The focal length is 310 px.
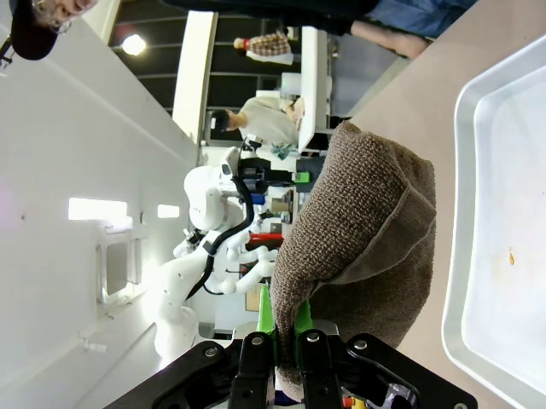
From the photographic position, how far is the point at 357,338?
0.10 metres

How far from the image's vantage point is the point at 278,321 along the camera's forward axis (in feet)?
0.37

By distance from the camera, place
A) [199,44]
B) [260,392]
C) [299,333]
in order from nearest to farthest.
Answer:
[260,392] → [299,333] → [199,44]

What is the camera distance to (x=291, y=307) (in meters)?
0.11

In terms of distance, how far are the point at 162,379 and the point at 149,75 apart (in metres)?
6.15

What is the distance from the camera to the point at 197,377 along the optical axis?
0.08 m

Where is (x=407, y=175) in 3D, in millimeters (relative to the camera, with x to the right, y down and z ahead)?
(60, -16, 123)

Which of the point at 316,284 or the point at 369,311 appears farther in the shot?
the point at 369,311

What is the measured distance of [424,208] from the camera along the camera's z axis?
0.12 m

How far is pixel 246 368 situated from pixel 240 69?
5920 millimetres

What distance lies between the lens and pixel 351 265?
11.3 cm

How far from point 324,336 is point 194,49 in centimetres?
600.9

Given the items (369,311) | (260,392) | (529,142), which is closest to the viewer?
(260,392)

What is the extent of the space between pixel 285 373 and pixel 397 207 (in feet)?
0.25

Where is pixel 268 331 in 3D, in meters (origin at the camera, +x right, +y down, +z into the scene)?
(0.001, 0.044, 0.111)

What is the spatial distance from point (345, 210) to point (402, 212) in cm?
2.4

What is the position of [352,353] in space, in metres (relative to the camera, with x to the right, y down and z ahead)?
(0.028, 0.044, 0.090)

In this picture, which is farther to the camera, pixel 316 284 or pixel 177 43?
pixel 177 43

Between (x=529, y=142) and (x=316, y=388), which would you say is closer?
(x=316, y=388)

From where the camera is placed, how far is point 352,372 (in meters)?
0.09

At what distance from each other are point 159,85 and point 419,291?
597.7 centimetres

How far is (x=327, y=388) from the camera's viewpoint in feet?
0.25

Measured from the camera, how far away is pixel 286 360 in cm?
11.0
